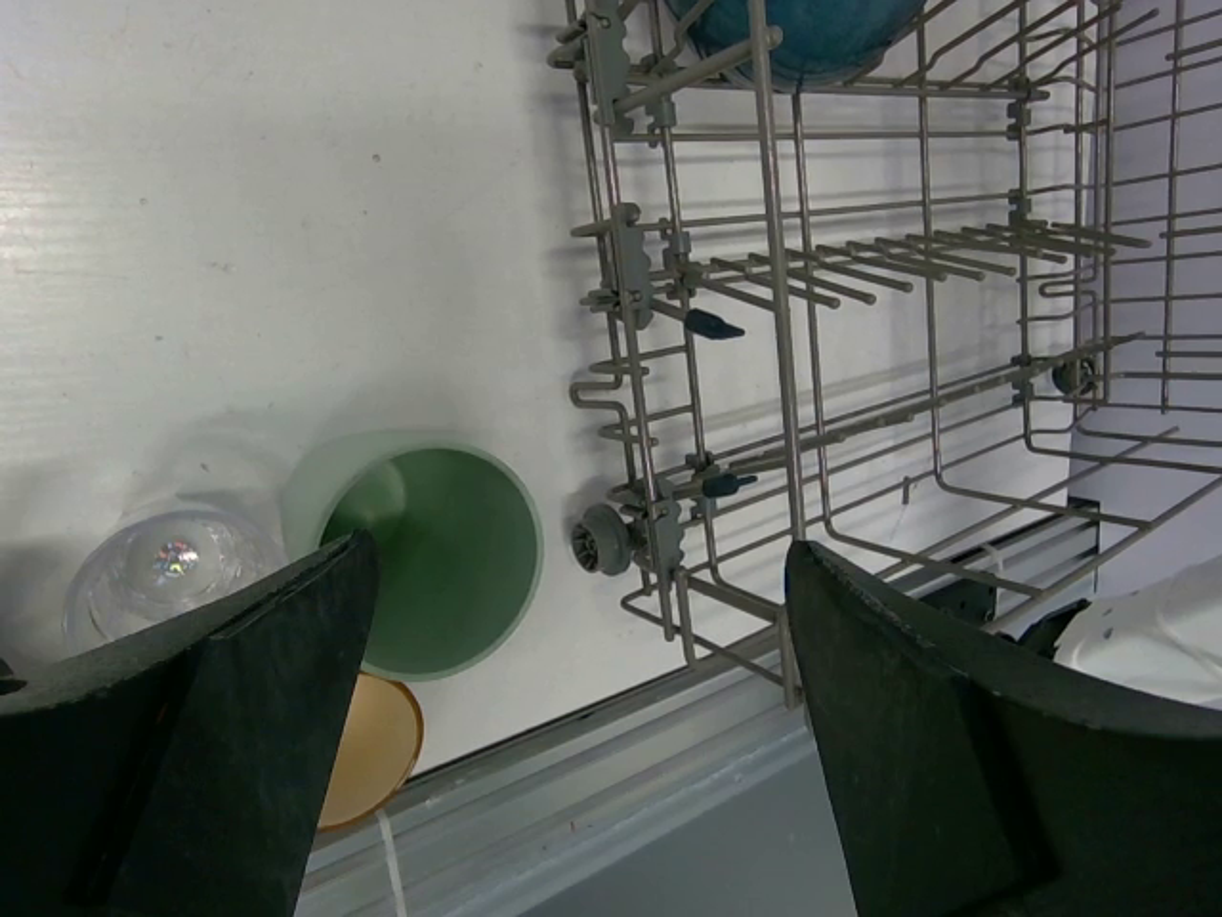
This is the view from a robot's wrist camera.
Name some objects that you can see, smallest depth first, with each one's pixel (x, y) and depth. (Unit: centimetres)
white plastic object: [159, 568], 28.1 cm
orange cup: [380, 744], 29.1 cm
green cup: [457, 533], 29.5 cm
gray dish rack: [1026, 178], 51.4 cm

